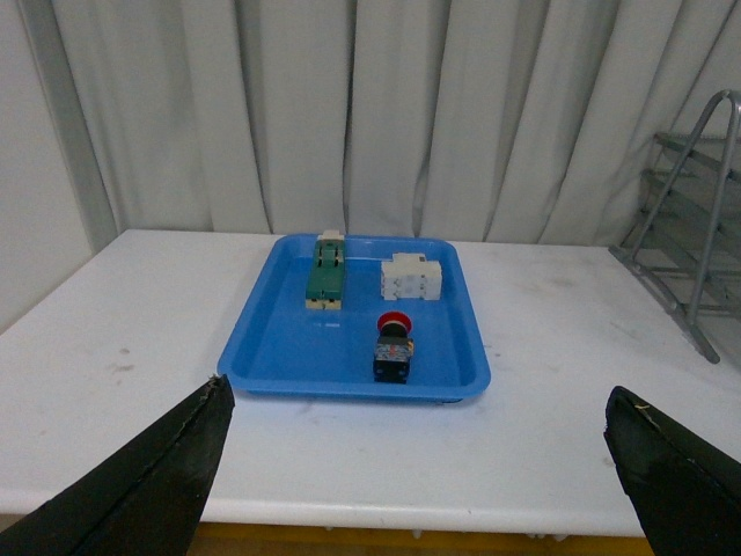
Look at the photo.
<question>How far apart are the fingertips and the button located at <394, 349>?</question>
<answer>It's 36.4 cm.</answer>
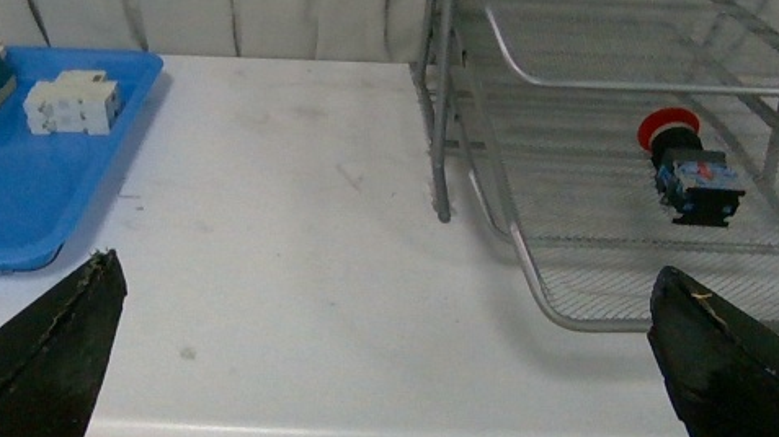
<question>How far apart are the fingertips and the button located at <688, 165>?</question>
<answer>It's 34.6 cm.</answer>
